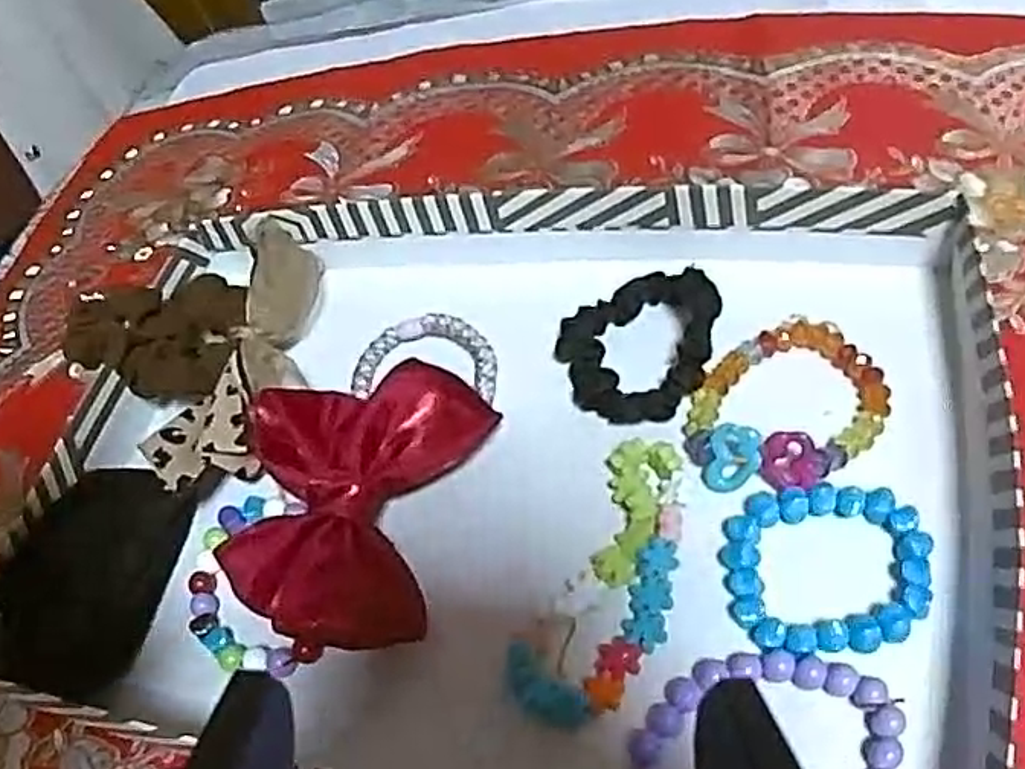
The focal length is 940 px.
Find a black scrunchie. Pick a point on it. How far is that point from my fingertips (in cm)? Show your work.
Where the fingertips would meet: pixel (492, 711), depth ≈ 12.9 cm
Black scrunchie: pixel (691, 296), depth ≈ 31.5 cm
Forward = object depth - fingertip depth = 31.5 - 12.9 = 18.6 cm
Right of the fingertips ≈ 7.0 cm
Down from the fingertips ≈ -9.1 cm
Distance = √(forward² + right² + down²) = √(18.6² + 7.0² + (-9.1)²) = 21.9 cm
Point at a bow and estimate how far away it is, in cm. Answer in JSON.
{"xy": [318, 571], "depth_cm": 28.5}
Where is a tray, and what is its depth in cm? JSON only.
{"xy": [886, 267], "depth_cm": 32.6}
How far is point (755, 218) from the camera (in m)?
0.330
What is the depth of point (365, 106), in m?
0.510
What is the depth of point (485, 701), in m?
0.270
